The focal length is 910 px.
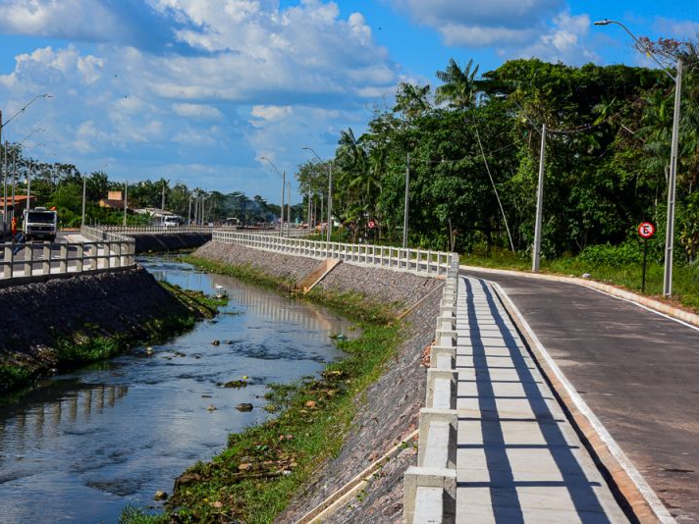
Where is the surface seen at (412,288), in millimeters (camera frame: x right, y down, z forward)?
(2935, 1206, 42242)

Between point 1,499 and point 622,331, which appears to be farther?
point 622,331

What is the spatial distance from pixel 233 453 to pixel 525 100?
4917 centimetres

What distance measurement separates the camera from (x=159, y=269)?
68.2 meters

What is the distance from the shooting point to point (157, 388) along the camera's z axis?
22.5 meters

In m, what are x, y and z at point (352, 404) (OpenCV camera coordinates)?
(0.07, 3.06, 19.52)

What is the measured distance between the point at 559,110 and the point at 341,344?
36.2 m

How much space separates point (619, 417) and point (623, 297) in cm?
2196

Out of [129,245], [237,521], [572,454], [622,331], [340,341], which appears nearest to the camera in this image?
[572,454]

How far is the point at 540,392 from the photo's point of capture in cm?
1331

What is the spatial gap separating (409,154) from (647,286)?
30.6 m

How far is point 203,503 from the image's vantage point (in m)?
13.6

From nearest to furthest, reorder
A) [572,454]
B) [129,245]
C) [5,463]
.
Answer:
[572,454] < [5,463] < [129,245]

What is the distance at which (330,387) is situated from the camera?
2306 centimetres

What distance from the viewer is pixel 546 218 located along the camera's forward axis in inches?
2350

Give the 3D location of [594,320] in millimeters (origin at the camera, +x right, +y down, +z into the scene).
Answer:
(6540, 1560, 24363)

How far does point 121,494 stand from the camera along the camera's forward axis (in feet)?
46.5

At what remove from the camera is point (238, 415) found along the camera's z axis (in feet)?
65.0

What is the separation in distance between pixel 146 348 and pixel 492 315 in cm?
1144

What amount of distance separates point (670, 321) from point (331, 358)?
33.5 feet

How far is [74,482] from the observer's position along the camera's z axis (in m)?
14.6

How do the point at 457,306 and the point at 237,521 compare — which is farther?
the point at 457,306

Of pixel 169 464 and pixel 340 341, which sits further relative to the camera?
pixel 340 341
